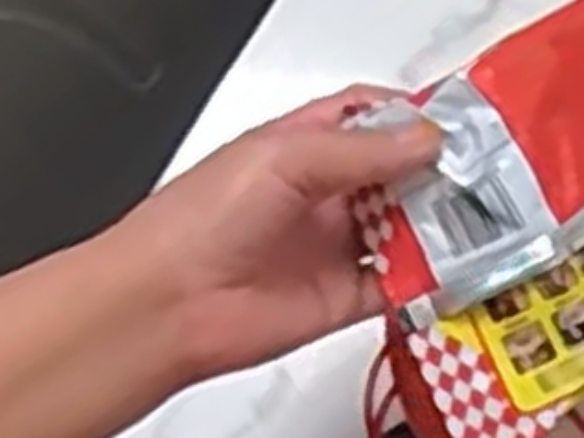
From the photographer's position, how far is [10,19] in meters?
0.705

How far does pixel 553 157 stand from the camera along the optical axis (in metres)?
0.467

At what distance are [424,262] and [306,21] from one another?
0.265m

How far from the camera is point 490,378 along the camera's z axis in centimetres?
47.0

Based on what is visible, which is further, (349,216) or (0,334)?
(349,216)

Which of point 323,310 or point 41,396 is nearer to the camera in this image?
point 41,396

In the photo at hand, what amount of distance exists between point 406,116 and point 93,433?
14.3cm

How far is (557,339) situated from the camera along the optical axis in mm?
468

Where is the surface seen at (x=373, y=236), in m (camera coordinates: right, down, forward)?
(0.028, 0.006, 0.478)

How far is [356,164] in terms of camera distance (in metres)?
0.450

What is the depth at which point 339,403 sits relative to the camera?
62.9cm

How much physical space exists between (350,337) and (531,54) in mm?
210

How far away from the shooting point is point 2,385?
415 mm

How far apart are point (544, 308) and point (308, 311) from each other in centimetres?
7.9

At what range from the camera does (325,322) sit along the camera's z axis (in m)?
0.473

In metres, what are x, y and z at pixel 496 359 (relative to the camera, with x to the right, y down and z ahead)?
(0.069, 0.047, 0.470)

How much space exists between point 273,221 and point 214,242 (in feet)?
0.065

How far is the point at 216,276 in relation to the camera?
0.436m

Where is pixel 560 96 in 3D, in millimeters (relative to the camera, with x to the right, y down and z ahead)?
(92, -42, 474)

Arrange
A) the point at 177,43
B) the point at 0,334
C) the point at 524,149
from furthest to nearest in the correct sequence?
the point at 177,43 > the point at 524,149 > the point at 0,334

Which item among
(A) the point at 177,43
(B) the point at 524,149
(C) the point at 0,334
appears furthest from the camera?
(A) the point at 177,43

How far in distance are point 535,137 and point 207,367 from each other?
0.131m

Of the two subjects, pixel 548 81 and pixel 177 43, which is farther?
pixel 177 43
